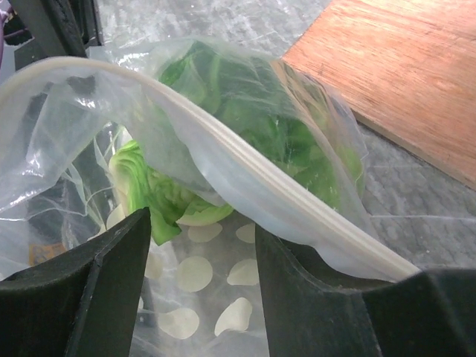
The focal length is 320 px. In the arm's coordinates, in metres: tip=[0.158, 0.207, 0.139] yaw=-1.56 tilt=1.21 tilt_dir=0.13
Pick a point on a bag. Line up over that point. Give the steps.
Bag: pixel (285, 152)
Going straight down, the gripper lands at: (256, 246)
Offset right in the picture ≈ 0.039 m
Offset up in the picture ≈ 0.035 m
Picture right, in the arm's axes = (cos(yaw), sin(yaw)) = (cos(-1.56), sin(-1.56)) = (0.011, -1.000)
Picture up, in the arm's axes = (-sin(yaw), cos(yaw)) = (1.000, 0.011)
Move = offset right × picture right + offset up × picture up = 0.039 × (0.011, -1.000) + 0.035 × (1.000, 0.011) = (0.035, -0.039) m
Goal = tip + move = (0.158, 0.207) + (0.035, -0.039) = (0.193, 0.168) m
Length of the move = √(0.035² + (-0.039)²) = 0.052 m
Lined up before moving (within 0.02 m)? 0.052 ≥ 0.02, so no
